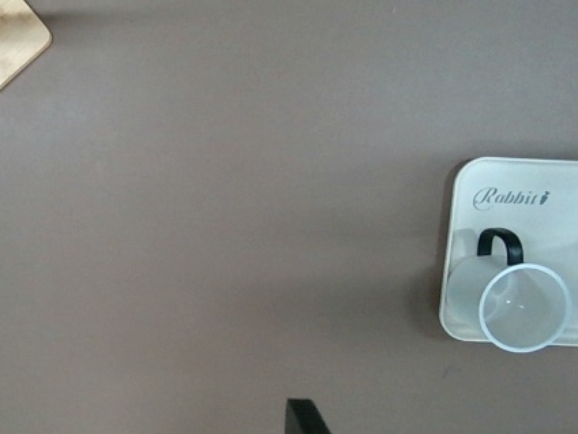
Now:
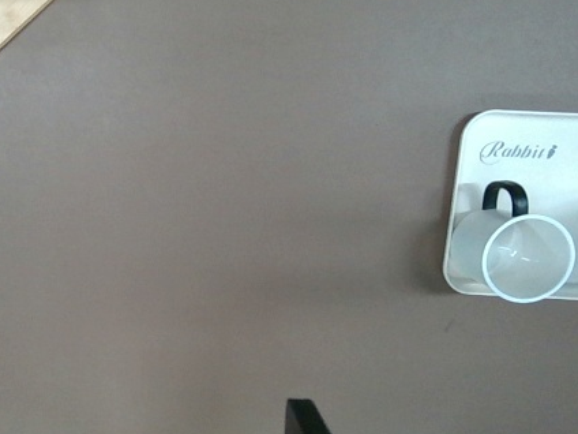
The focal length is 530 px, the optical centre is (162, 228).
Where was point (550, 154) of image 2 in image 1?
[542, 200]
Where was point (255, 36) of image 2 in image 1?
[248, 83]
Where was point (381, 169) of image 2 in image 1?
[375, 215]
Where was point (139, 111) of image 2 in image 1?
[132, 157]
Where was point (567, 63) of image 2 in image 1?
[557, 111]
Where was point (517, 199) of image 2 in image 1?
[511, 248]
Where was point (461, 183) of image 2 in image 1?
[455, 229]
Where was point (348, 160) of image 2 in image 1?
[342, 206]
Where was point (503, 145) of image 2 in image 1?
[496, 191]
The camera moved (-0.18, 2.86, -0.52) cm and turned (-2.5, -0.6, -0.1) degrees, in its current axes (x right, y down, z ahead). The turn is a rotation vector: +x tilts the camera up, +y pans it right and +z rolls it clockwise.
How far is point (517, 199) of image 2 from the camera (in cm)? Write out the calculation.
In image 1: (511, 248)
Lens distortion: small
With the camera's turn undone = (511, 248) rotated by (2.5, 0.6, 0.1) degrees = (519, 226)
Disparity in y = 226 - 199 = 27 px
Pixels from centre = 226 - 228 = -2 px
Depth = (focal length × move down - pixels from centre × move ahead) / disparity = (530 × 2.86 - (-2) × (-0.52)) / 27 = (1515.8 - 1.04) / 27 = 1514.76 / 27 = 56.1 cm
